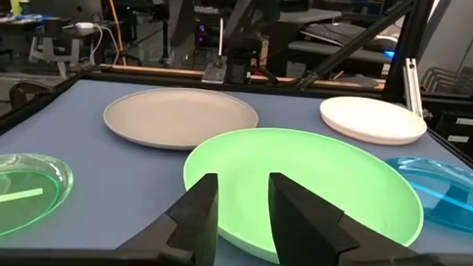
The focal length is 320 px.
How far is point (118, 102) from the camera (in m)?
0.60
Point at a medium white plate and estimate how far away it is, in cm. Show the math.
Location: (171, 117)
Opposite edges: (104, 118), (258, 118)
Apparent size = 258 - 104 = 154 px
Real size: about 26.4 cm
Distance = focal length * real size / apparent size = 320 * 26.4 / 154 = 54.9 cm
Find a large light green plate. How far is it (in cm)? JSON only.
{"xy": [334, 169], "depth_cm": 43.2}
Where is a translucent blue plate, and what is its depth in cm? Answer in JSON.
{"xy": [469, 204], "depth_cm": 38.6}
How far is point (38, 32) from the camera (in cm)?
195.0
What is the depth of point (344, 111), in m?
0.64
